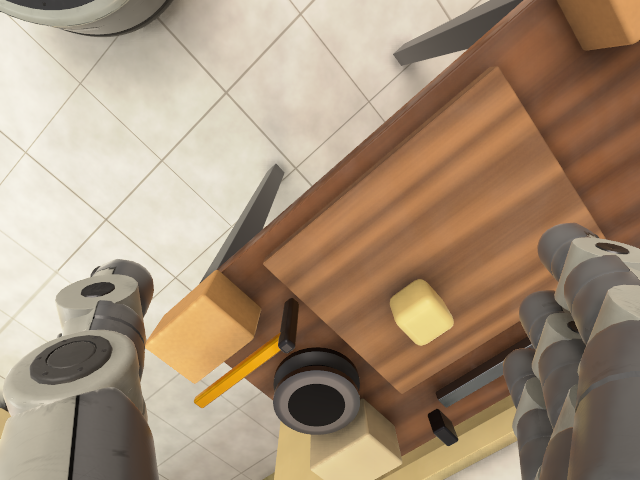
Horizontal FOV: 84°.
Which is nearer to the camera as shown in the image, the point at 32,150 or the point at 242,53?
the point at 242,53

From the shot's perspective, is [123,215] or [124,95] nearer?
[124,95]

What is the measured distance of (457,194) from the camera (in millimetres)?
367

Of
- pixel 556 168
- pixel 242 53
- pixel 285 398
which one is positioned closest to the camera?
pixel 556 168

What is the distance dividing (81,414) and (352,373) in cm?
42.4

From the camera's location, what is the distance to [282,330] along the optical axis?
1.122 feet

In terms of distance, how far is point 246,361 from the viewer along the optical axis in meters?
0.350

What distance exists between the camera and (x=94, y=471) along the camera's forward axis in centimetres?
6.6

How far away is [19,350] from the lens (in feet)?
4.999

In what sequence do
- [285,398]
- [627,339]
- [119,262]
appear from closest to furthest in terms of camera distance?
[627,339], [119,262], [285,398]

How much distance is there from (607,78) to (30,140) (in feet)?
4.931

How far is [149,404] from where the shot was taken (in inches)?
64.92

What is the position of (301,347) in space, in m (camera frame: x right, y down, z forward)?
(-0.024, 0.140, 0.465)

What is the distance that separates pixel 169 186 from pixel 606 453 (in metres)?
1.342

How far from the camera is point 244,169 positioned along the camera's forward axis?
4.021 ft

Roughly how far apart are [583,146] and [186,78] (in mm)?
1092

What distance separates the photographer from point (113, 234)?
1.317m

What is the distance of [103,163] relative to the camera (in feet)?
3.987

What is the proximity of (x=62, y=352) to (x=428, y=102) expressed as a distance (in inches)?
13.77

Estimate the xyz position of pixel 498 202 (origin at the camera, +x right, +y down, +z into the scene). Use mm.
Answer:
(185, -39, 371)

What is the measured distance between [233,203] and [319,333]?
0.907 m

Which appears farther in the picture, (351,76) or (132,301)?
(351,76)

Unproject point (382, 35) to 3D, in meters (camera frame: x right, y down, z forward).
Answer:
(0.187, -0.611, 1.070)
